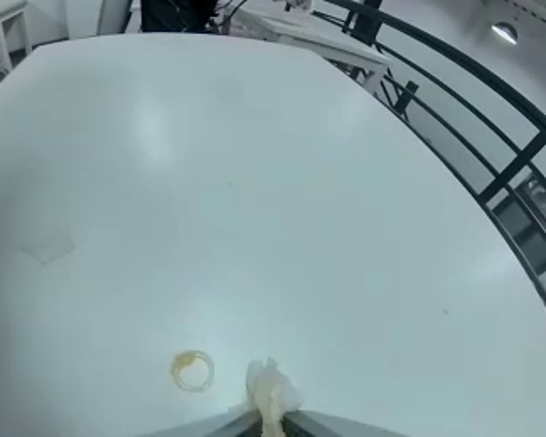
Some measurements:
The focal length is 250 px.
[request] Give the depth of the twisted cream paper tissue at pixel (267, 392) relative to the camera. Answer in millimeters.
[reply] It's about 97 millimeters away.
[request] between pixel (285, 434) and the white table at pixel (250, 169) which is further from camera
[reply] The white table at pixel (250, 169) is farther.
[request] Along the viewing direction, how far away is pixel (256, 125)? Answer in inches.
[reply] Its depth is about 9.9 inches.
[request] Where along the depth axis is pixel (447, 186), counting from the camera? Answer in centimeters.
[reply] Its depth is about 28.5 centimeters.
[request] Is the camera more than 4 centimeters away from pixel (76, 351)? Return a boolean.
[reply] True
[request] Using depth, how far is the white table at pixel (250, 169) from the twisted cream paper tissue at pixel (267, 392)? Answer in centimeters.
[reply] roughly 15.5 centimeters
